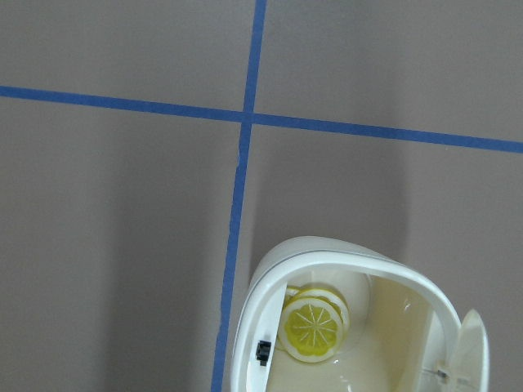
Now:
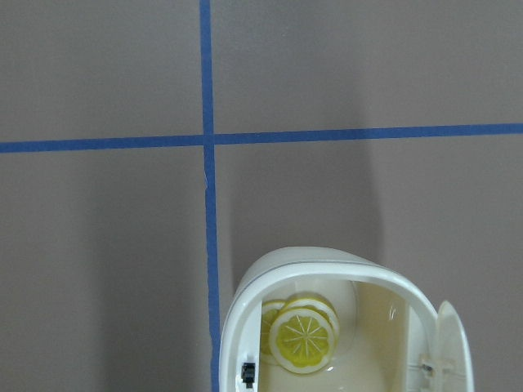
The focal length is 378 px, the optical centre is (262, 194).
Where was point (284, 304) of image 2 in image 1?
[298, 291]
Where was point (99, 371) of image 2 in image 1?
[107, 328]
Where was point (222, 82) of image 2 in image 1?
[269, 62]
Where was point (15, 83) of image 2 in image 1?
[64, 34]
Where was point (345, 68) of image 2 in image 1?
[395, 64]
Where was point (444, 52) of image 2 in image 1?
[499, 63]
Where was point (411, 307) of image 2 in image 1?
[432, 309]
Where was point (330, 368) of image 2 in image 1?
[335, 361]
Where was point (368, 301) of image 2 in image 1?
[382, 302]
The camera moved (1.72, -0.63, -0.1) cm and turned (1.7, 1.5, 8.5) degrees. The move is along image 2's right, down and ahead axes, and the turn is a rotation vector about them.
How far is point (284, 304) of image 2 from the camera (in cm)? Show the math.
In image 1: (298, 291)
Lens distortion: small
With the camera's turn undone = (298, 291) rotated by (-1.7, -1.5, -8.5) degrees = (303, 297)
Parallax in x = 303 - 284 = 19 px
Pixels from centre = 303 - 262 = 41 px
Depth = (focal length · move right - pixels from centre · move ahead) / parallax = (378 · 1.72 - 41 · (-0.1)) / 19 = (650.16 - (-4.1)) / 19 = 654.26 / 19 = 34.4 cm
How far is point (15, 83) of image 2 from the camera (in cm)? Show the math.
In image 1: (64, 34)
Lens distortion: small
With the camera's turn undone = (64, 34) rotated by (-1.7, -1.5, -8.5) degrees = (33, 76)
Parallax in x = 33 - 15 = 18 px
Pixels from centre = 33 - 262 = -229 px
Depth = (focal length · move right - pixels from centre · move ahead) / parallax = (378 · 1.72 - (-229) · (-0.1)) / 18 = (650.16 - 22.9) / 18 = 627.26 / 18 = 34.8 cm
